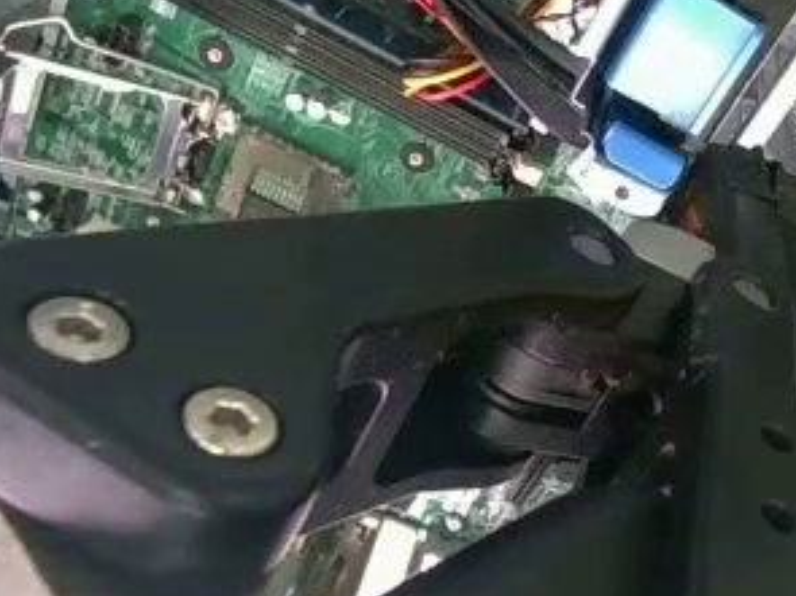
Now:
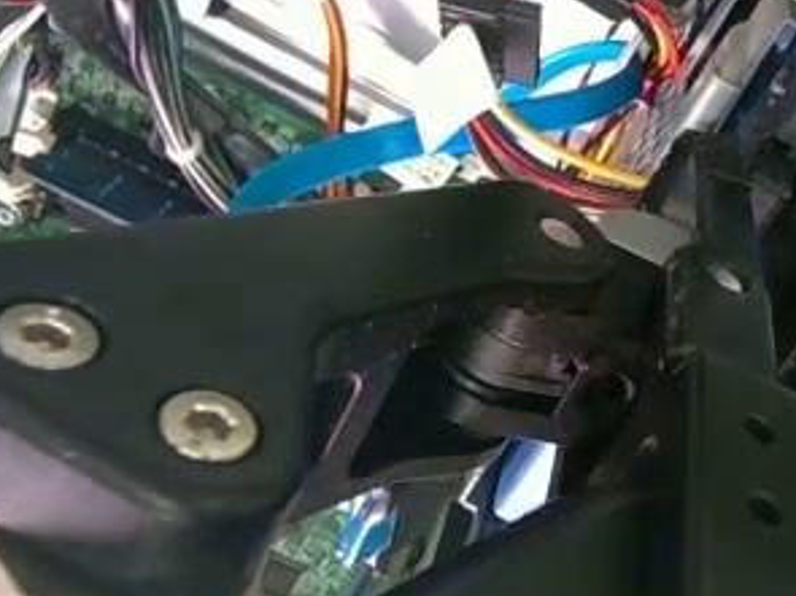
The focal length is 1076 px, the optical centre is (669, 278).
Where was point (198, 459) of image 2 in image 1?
on the gripper
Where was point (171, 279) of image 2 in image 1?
on the gripper
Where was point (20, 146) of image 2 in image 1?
out of view
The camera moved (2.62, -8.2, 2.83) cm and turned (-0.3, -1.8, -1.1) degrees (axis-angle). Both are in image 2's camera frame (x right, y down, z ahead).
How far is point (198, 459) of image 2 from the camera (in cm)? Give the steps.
In image 1: it moves with the camera, so can't triangulate
Depth by eye ≈ 6.7 cm
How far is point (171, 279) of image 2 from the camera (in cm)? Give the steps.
In image 1: it moves with the camera, so can't triangulate
Depth by eye ≈ 7.9 cm
